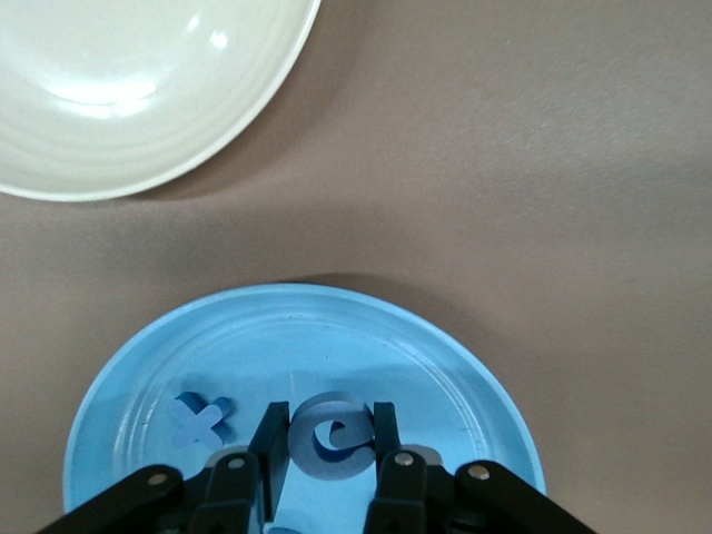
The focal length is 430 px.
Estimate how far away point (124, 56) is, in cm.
17.1
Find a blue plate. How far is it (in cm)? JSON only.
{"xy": [256, 345], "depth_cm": 18.5}
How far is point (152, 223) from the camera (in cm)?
18.5
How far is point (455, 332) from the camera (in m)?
0.185
